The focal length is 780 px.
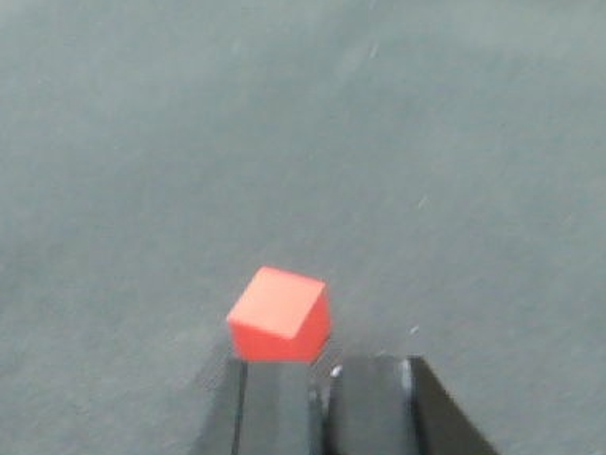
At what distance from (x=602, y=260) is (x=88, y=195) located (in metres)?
0.30

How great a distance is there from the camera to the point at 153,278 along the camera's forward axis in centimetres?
43.4

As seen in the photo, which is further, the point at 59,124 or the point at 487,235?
the point at 59,124

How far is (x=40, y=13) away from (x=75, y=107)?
157 mm

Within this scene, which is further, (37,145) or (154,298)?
(37,145)

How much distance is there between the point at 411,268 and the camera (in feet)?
1.37

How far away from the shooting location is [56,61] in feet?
2.00

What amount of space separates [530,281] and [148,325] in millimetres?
199

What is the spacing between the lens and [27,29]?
2.137 feet

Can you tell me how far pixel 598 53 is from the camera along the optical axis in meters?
0.54

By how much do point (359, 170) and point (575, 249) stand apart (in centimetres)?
13.7

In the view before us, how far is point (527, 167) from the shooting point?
46.6cm

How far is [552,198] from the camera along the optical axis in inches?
17.46

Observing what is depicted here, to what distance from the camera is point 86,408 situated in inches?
14.94

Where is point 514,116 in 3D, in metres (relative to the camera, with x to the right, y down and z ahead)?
(0.137, -0.072, 0.502)

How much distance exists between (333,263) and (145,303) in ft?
0.34

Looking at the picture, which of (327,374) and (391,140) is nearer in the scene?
(327,374)

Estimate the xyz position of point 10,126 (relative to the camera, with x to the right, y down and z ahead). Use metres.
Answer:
(-0.205, -0.072, 0.553)

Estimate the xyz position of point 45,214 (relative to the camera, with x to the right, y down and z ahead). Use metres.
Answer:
(-0.157, -0.008, 0.482)

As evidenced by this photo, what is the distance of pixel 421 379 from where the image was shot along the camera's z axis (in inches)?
4.44

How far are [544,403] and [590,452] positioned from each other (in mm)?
28
